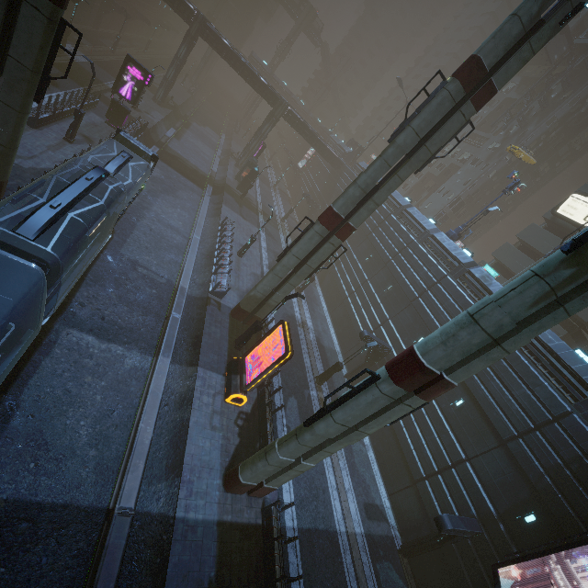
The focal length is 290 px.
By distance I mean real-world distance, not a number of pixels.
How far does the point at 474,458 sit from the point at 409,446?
13.1 feet

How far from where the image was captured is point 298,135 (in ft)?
261

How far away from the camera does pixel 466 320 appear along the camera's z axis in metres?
8.03

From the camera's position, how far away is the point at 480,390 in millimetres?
18375

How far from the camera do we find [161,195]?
27578mm

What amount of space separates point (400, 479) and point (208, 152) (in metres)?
48.2

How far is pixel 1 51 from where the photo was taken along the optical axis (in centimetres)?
1088

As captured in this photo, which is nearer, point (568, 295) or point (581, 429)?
point (568, 295)

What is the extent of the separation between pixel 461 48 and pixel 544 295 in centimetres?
8498

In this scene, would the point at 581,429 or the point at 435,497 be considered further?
the point at 435,497

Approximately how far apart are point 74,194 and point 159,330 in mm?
8694

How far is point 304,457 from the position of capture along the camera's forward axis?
1180 centimetres

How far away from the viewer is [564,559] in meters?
13.0

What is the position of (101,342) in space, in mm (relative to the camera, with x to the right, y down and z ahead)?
(-9426, 2362, 14398)

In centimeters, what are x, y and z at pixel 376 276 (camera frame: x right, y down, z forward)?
(857, -187, 3064)

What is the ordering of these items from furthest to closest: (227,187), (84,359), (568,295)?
(227,187), (84,359), (568,295)

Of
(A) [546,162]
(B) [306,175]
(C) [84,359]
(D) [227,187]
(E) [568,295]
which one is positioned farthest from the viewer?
(B) [306,175]

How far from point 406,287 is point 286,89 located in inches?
2592

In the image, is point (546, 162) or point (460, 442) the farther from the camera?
point (546, 162)

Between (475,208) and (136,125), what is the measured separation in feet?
167

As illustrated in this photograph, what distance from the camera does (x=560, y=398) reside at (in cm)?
1570

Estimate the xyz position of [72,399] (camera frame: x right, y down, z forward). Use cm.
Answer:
(-905, 429, 1199)

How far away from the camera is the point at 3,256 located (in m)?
8.01
